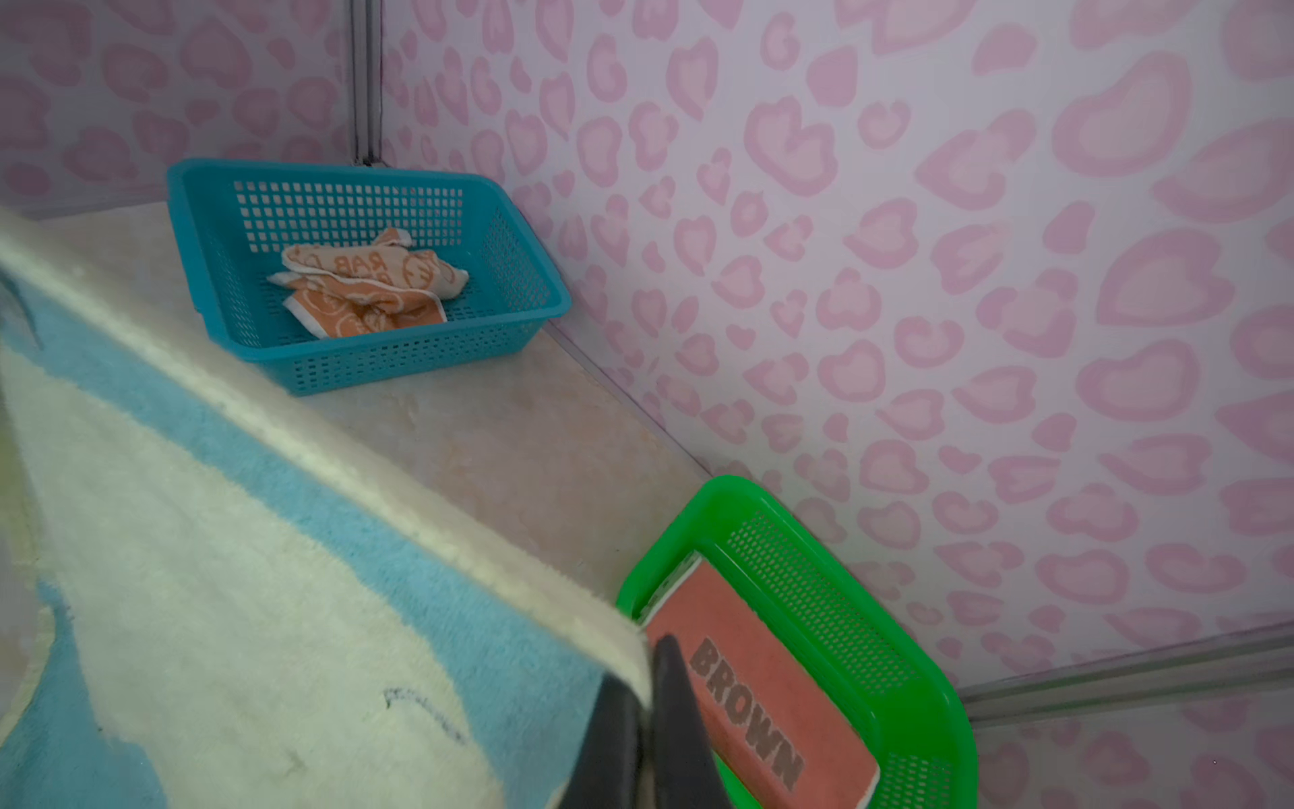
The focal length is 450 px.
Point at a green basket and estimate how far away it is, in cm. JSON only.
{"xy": [883, 681], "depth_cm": 53.2}
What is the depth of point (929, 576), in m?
0.568
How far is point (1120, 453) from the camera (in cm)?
41.1
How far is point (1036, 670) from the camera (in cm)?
54.5
